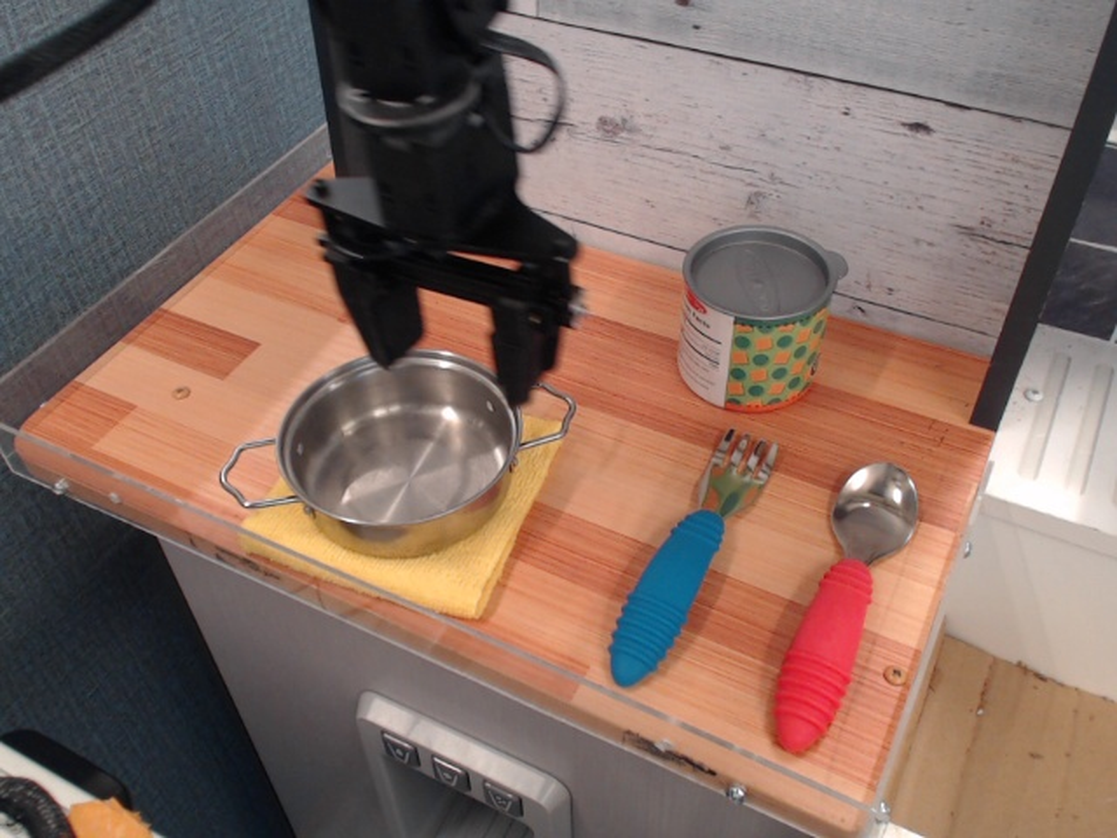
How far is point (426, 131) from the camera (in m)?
0.307
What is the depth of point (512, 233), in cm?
33.3
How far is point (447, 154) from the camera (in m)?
0.316
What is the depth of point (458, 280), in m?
0.353
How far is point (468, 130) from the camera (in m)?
0.323
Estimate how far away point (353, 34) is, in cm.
29.5
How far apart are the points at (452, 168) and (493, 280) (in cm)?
4.1
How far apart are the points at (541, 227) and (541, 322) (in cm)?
3.1
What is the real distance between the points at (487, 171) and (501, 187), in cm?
1.2
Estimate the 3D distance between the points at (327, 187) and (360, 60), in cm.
7.0
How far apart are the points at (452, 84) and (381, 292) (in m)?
0.095
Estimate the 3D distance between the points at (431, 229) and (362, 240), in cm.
4.2
